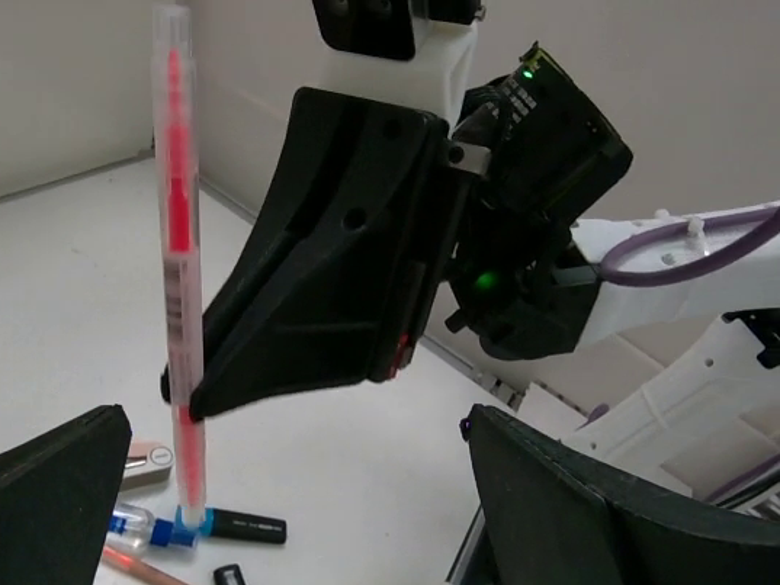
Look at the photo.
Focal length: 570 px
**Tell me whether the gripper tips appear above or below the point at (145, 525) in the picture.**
In the picture, the gripper tips are above the point at (145, 525).

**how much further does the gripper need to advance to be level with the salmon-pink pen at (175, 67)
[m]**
Around 0.038 m forward.

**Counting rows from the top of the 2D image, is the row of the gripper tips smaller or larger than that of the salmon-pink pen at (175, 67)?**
The row number is larger for the gripper tips.

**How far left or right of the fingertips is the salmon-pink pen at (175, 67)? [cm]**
Around 2.4 cm left.

